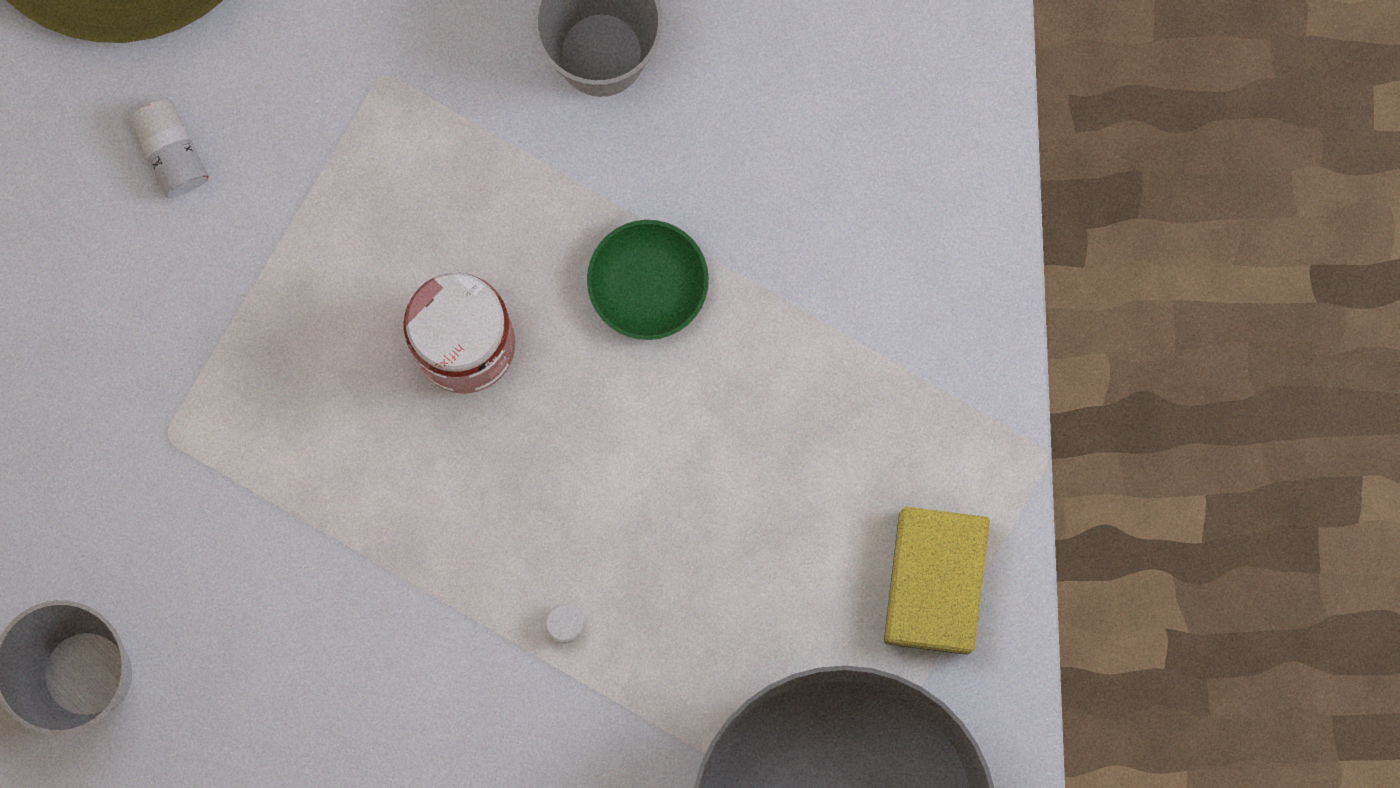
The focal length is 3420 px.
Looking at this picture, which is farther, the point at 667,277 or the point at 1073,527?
the point at 1073,527

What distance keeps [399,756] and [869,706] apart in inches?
12.72

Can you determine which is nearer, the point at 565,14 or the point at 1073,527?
the point at 565,14

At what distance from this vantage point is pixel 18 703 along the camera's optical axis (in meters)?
2.257

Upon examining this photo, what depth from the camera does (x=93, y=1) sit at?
239.1 centimetres

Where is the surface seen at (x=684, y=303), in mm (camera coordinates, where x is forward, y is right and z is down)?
(2369, -11, -63)

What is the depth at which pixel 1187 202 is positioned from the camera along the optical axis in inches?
119.54

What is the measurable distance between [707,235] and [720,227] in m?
0.011

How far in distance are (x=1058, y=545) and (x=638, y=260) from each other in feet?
2.468

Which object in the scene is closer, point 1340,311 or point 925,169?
point 925,169

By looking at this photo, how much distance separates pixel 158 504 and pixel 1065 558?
945 millimetres

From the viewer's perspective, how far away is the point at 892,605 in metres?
2.314

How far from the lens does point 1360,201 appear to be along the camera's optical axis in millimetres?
3037

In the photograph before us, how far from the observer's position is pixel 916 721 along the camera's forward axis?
233.7 centimetres

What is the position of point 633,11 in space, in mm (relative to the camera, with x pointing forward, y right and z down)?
(2366, -46, -265)

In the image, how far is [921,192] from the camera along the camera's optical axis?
238.8 cm

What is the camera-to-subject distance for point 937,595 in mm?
2314

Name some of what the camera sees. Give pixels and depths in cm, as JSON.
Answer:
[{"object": "battery", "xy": [168, 148], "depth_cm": 235.5}]
